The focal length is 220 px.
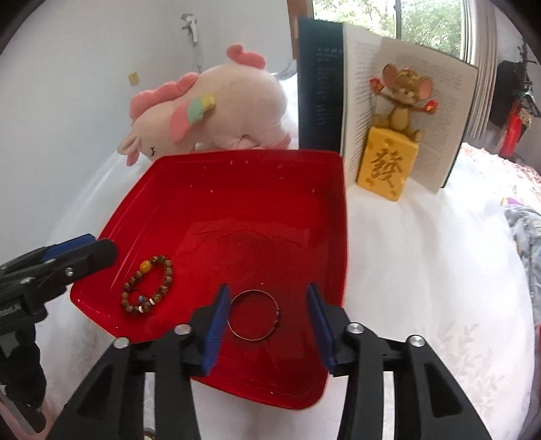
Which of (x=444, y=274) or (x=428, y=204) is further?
(x=428, y=204)

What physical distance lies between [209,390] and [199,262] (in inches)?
5.41

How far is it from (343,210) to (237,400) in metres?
0.183

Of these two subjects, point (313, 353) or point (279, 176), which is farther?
point (279, 176)

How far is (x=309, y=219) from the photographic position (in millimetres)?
249

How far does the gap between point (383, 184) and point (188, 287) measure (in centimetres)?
27.0

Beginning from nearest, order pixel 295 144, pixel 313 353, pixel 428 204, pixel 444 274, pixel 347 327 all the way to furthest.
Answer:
pixel 347 327, pixel 313 353, pixel 444 274, pixel 428 204, pixel 295 144

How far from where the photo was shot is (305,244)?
22.8cm

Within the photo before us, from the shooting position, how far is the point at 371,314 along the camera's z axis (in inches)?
6.55

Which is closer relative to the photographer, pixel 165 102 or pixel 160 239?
pixel 160 239

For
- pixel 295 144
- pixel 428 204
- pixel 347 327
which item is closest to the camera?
pixel 347 327

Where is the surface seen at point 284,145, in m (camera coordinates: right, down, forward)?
(0.025, -0.129, 0.355)

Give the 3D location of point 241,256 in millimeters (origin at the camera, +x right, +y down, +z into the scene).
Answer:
(-31, 39, 227)

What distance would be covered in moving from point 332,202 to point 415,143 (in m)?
0.130

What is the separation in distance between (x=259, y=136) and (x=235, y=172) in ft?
0.354

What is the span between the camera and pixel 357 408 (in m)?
0.037

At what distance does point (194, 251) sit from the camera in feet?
0.787

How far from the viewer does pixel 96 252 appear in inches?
3.89

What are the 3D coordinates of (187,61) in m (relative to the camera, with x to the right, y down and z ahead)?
(-0.634, -1.245, 1.234)

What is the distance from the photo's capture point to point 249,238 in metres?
0.241

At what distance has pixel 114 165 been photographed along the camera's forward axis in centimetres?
45.8

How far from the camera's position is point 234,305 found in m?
0.189
